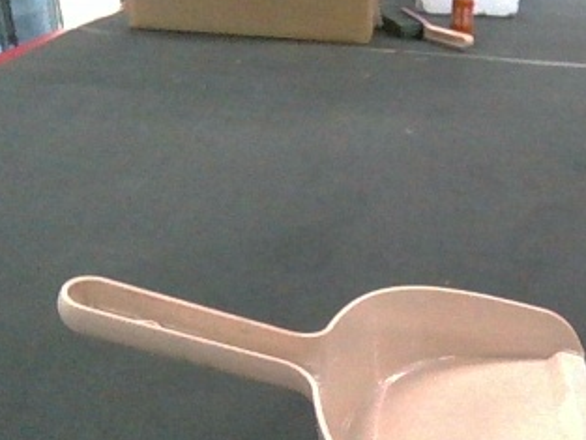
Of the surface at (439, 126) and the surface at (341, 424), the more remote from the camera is the surface at (439, 126).
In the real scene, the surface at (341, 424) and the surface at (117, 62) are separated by one hundred six centimetres, point to point.
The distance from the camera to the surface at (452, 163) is eighty-eight centimetres.
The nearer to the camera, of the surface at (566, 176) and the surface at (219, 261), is the surface at (219, 261).
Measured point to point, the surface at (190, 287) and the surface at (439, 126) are fifty-six centimetres apart.
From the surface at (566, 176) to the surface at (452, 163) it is thirteen centimetres.
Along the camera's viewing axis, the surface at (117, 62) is one hundred thirty-five centimetres out.
